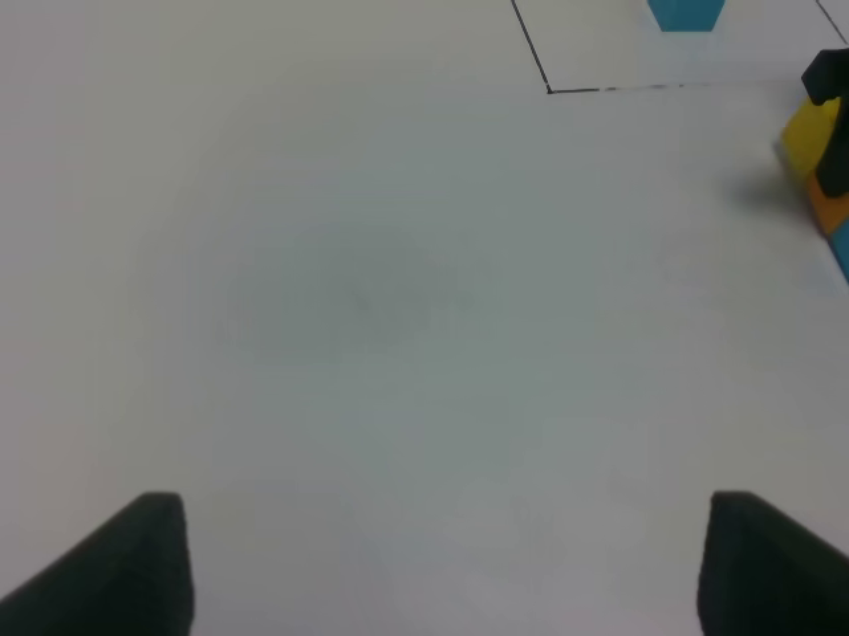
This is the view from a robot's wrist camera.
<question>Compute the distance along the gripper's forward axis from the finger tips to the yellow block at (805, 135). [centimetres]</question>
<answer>roughly 37.9 cm</answer>
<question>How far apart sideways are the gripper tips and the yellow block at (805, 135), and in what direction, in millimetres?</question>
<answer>right by 219 mm</answer>
